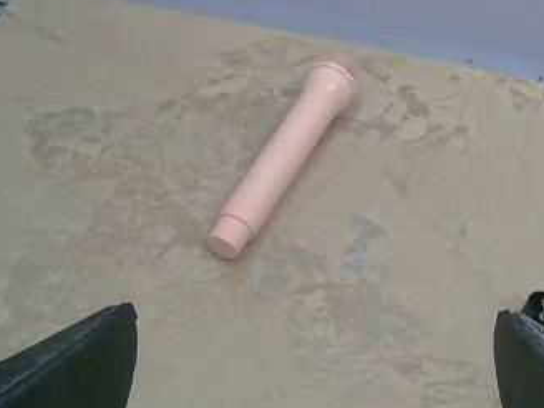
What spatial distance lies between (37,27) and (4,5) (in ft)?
0.20

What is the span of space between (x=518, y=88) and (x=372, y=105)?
0.17m

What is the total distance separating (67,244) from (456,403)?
0.29 meters

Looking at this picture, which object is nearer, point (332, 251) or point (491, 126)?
point (332, 251)

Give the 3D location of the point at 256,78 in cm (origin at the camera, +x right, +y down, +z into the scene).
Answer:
(-1.3, -11.8, 62.0)

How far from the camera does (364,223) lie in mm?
519

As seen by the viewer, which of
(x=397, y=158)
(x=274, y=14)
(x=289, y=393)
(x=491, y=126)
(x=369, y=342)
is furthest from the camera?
(x=274, y=14)

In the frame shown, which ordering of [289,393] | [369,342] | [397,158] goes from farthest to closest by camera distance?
1. [397,158]
2. [369,342]
3. [289,393]

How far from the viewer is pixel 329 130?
58.5 cm

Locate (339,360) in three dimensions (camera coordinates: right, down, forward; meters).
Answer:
(0.046, 0.107, 0.436)

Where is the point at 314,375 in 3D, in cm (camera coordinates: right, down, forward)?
(2.9, 11.4, 42.8)

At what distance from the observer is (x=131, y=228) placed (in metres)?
0.49

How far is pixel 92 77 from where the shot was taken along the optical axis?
0.59 metres

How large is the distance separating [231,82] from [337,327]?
0.27 meters

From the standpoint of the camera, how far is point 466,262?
0.50 metres

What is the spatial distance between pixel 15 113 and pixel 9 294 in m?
0.17

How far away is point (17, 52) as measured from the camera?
0.60 m

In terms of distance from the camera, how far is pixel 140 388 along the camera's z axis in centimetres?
41.0

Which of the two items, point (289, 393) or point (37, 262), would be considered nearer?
point (289, 393)

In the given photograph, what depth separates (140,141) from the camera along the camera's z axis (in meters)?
0.55

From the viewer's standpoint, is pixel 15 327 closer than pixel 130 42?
Yes

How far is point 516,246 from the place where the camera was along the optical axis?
0.52 meters

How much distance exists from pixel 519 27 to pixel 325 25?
0.685 ft
